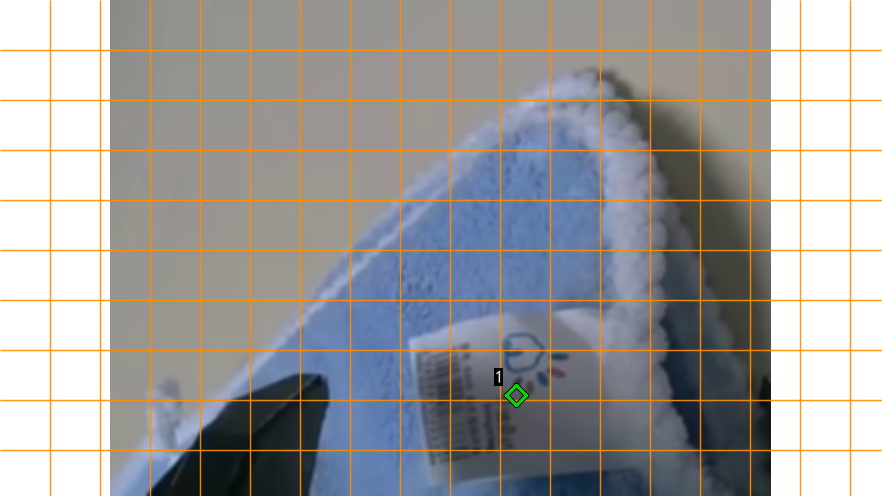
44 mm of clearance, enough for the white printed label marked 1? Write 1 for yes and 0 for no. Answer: 1
